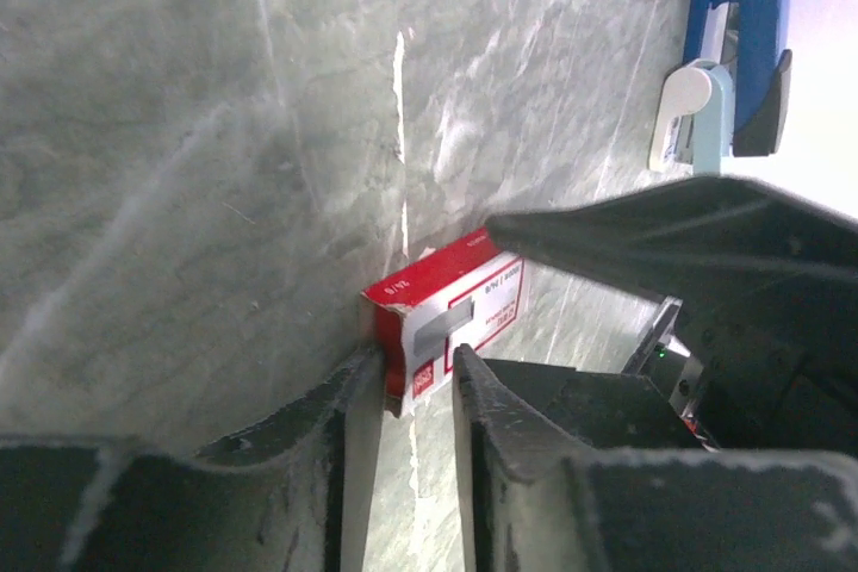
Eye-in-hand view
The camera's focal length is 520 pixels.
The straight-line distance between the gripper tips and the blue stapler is twenty-four centimetres.
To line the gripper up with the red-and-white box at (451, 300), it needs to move one centimetre right.
